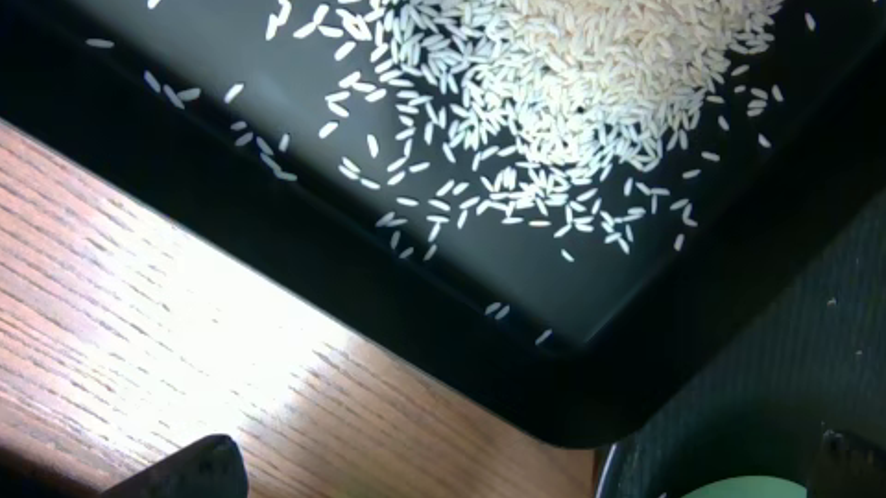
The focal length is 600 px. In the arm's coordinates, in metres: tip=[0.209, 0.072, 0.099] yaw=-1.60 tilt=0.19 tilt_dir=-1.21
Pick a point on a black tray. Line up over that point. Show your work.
Black tray: pixel (645, 308)
Going straight down, the gripper lands at: (469, 231)
Gap right in the picture ~ 0.060 m
Gap up in the picture ~ -0.031 m
Picture right, in the arm's axes = (cos(yaw), sin(yaw)) = (cos(-1.60), sin(-1.60)) = (-0.029, -1.000)
Picture up, in the arm's axes = (-sin(yaw), cos(yaw)) = (1.000, -0.029)
Move = gap right * picture right + gap up * picture up = 0.060 * (-0.029, -1.000) + (-0.031) * (1.000, -0.029) = (-0.033, -0.059) m
Goal = tip + move = (0.209, 0.072) + (-0.033, -0.059) = (0.176, 0.013) m
Length of the move = sqrt((-0.033)**2 + (-0.059)**2) = 0.068 m
Lined up already (within 0.02 m)? 0.068 >= 0.02, so no
